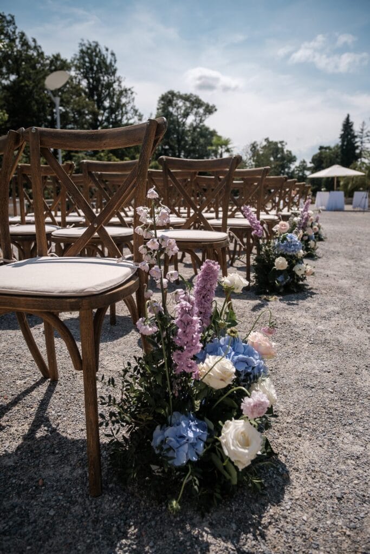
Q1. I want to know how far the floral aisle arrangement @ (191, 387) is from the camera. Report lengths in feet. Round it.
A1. 4 feet.

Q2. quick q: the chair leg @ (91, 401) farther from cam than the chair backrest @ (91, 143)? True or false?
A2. False.

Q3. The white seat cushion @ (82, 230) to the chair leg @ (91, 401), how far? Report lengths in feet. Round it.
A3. 4 feet.

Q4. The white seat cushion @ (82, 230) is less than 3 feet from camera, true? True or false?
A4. False.

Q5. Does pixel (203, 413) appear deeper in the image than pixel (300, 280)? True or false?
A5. False.

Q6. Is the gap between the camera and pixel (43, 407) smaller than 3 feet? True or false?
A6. False.

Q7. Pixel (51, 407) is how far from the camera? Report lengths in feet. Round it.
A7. 5 feet.

